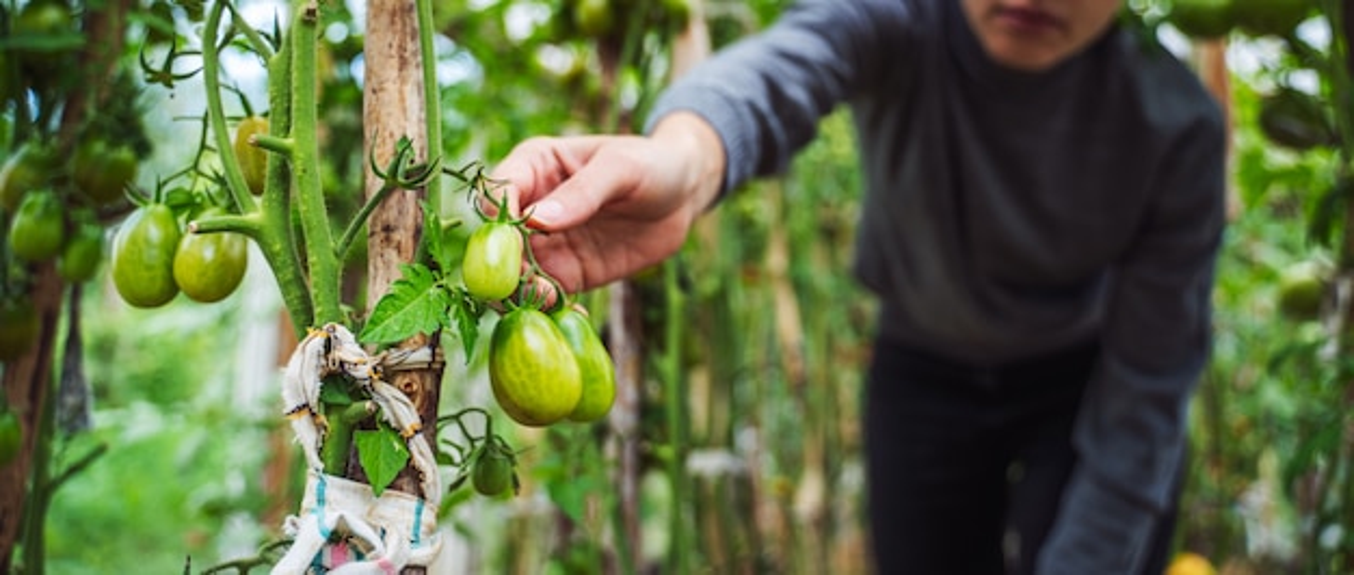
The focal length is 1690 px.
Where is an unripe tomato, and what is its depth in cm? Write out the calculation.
Position in the image: (533, 368)
Edge pixels: (513, 310), (550, 422)
Span in pixels = sqrt((550 - 513)^2 + (422 - 310)^2) = 118 px
Physical span: about 5.9 cm
Distance = focal length * physical span / span in pixels = 1690 * 5.9 / 118 = 84.5 cm
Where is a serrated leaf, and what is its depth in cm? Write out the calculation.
Position in the image: (407, 308)
Edge pixels: (364, 342), (440, 284)
Span in pixels = sqrt((440 - 364)^2 + (342 - 284)^2) = 96 px
Physical span: about 4.4 cm
Distance = focal length * physical span / span in pixels = 1690 * 4.4 / 96 = 77.5 cm
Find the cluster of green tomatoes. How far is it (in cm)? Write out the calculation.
Position in the image: (535, 333)
Edge pixels: (483, 223), (578, 420)
Span in pixels = sqrt((578 - 483)^2 + (420 - 223)^2) = 219 px
Physical span: about 10.8 cm
Distance = focal length * physical span / span in pixels = 1690 * 10.8 / 219 = 83.3 cm
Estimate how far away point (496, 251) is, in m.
0.812
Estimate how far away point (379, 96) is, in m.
0.837
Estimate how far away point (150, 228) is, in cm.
91.3
